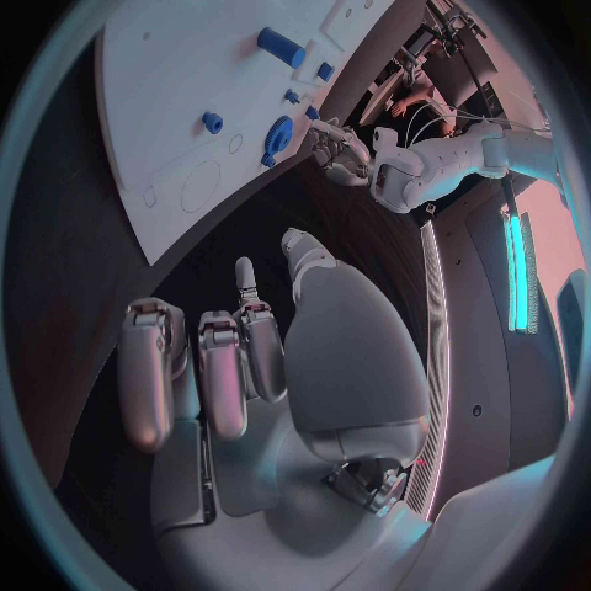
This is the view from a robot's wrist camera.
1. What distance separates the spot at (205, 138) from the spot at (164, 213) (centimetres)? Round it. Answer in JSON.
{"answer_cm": 8}
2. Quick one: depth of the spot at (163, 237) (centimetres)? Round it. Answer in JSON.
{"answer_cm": 16}
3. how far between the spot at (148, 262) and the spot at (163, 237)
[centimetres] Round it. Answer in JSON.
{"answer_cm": 4}
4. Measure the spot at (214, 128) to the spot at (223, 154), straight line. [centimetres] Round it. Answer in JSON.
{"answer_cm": 7}
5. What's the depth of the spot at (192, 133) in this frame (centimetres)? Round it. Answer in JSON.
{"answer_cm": 10}
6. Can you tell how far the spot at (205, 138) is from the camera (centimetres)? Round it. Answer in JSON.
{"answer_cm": 12}
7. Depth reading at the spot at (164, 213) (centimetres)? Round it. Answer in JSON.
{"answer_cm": 14}
